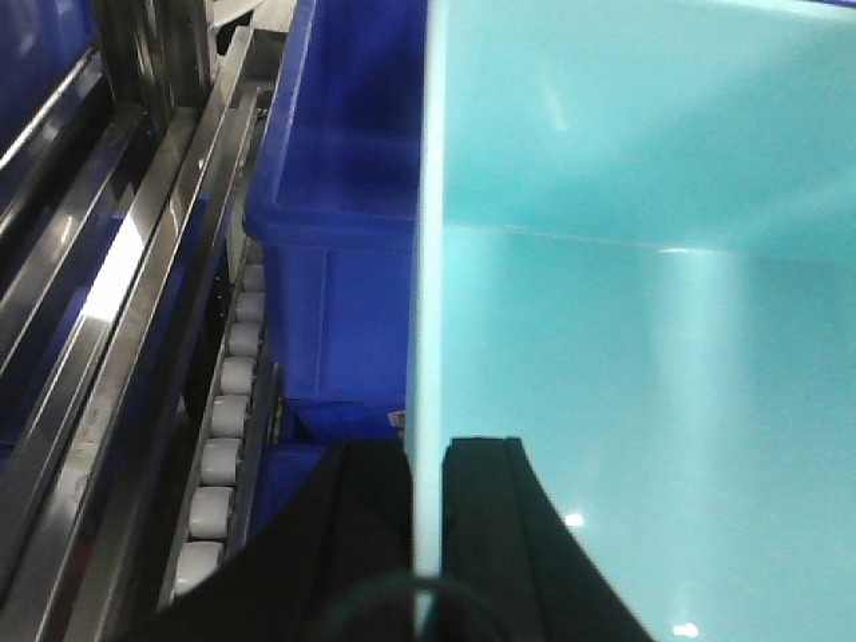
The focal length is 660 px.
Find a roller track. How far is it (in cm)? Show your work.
Location: (221, 443)
Opposite edges: (202, 422), (263, 437)
Span in the image = sqrt((263 - 202)^2 + (437 - 422)^2) = 63 px
Actual span: about 4.6 cm
Depth = focal length * actual span / span in the image = 660 * 4.6 / 63 = 48.2 cm
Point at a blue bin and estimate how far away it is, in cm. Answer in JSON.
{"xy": [644, 335], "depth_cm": 23.4}
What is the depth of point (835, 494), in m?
0.218
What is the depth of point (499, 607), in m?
0.074
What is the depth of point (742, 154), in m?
0.238
